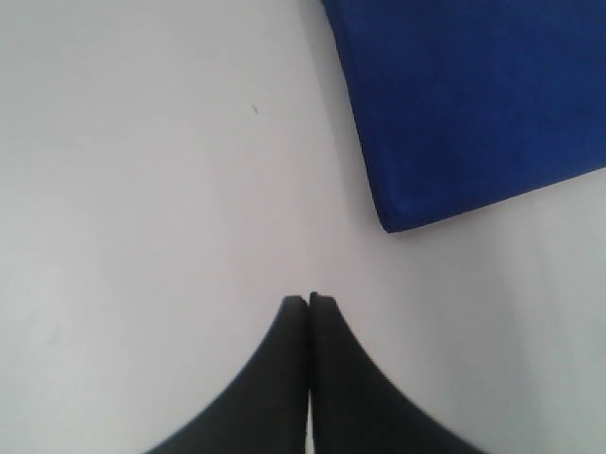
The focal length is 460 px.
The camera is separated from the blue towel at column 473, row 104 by 29.5 cm.
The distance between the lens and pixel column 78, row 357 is 25.5 cm.
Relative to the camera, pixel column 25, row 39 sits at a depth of 26.0 cm.
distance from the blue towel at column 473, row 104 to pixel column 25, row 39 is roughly 26.5 cm
